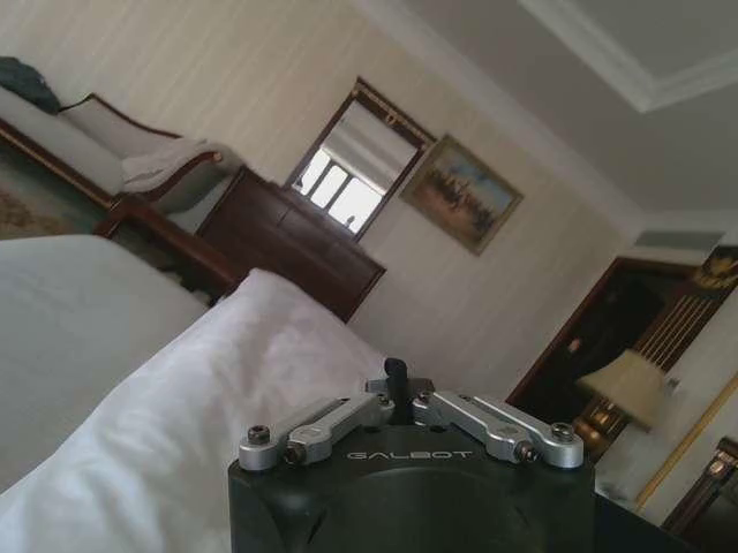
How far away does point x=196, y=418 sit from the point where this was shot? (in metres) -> 0.50
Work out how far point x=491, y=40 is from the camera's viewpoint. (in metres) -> 2.94
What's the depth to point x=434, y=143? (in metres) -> 3.43
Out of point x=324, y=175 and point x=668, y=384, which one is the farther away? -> point x=324, y=175
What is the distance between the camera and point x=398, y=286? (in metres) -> 3.59
